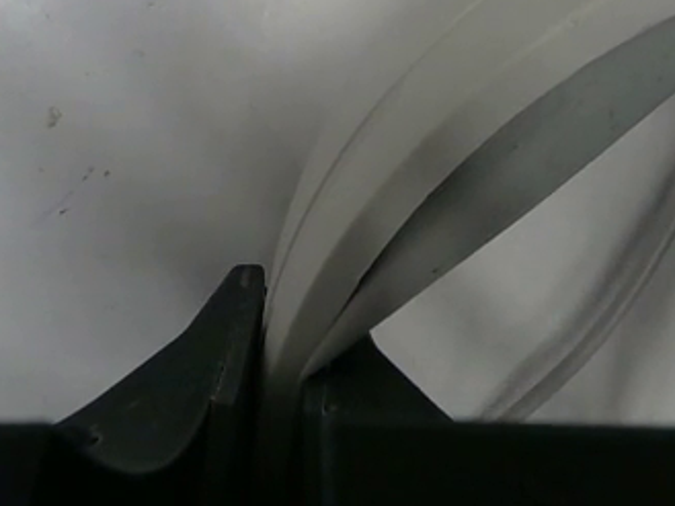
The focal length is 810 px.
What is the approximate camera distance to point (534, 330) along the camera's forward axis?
18.1cm

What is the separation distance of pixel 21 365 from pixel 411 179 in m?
0.10

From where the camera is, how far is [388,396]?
0.283 feet

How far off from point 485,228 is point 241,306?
40 millimetres

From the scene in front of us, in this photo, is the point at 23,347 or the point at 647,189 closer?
the point at 23,347

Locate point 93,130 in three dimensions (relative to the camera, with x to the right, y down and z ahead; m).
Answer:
(-0.044, -0.022, 0.143)

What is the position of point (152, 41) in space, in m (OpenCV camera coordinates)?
(-0.033, -0.038, 0.142)

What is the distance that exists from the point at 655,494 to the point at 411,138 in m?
0.06

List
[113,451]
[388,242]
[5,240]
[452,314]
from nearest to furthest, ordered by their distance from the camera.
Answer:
[113,451], [388,242], [5,240], [452,314]

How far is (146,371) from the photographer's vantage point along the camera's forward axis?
9.4 cm

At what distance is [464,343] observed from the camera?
0.18 metres

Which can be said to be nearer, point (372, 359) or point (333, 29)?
point (372, 359)

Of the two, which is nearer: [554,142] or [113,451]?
[113,451]

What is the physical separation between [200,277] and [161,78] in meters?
0.04

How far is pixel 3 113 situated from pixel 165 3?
0.113ft

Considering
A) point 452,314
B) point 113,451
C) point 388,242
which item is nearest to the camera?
point 113,451

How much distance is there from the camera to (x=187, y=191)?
15.1 cm

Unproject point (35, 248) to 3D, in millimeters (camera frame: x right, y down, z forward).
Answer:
(-55, -1, 147)

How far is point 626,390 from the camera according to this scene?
19.2cm

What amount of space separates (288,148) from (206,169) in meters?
0.02

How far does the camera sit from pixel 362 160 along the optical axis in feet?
0.30

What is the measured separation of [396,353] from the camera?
0.17 m

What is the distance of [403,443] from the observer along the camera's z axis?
0.03 metres
